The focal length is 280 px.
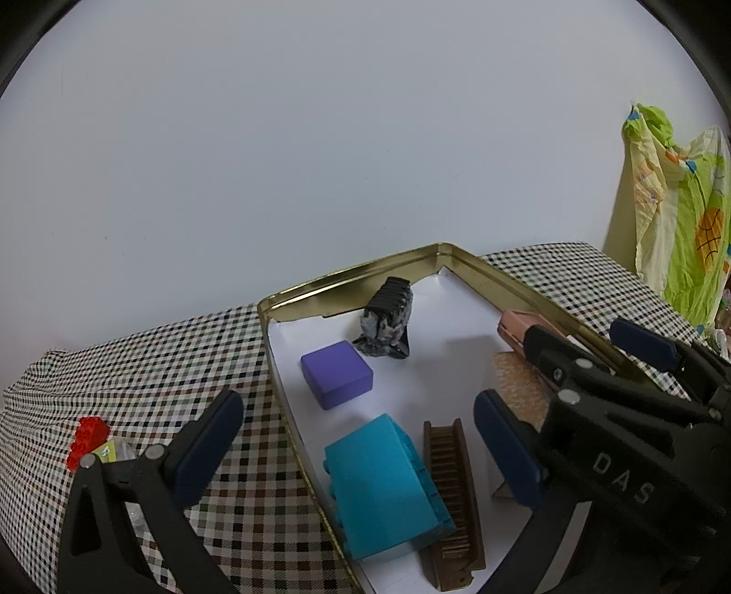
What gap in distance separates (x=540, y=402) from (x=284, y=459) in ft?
0.516

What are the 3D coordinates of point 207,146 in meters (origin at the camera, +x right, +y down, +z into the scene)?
(-0.147, -0.163, 0.212)

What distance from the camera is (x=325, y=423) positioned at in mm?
172

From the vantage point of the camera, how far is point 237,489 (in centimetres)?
14.2

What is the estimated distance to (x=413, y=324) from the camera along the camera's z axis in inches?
9.49

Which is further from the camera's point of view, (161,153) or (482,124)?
(482,124)

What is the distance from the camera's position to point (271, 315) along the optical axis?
0.225 m

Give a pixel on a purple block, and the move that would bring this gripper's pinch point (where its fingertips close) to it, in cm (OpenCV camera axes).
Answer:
(336, 373), offset (-1.3, 0.6, 5.0)

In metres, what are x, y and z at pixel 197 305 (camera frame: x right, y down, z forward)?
(-0.198, -0.007, 0.308)

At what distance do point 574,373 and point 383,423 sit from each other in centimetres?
8.6

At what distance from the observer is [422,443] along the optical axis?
15.2 centimetres

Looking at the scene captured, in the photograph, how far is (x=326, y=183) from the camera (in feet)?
0.864

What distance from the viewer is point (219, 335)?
27.3 centimetres

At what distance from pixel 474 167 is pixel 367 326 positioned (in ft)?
0.797

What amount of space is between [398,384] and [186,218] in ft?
0.878

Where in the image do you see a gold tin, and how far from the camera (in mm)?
[347, 274], 244 mm

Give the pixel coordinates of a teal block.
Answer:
[379, 480]

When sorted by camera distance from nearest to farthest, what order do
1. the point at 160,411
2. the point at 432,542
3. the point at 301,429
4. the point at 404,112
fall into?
the point at 432,542
the point at 301,429
the point at 160,411
the point at 404,112

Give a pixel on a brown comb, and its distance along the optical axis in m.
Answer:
(450, 480), 0.122 m

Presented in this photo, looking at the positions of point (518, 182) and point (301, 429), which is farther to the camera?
point (518, 182)

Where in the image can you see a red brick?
(87, 434)

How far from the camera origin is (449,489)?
0.117m
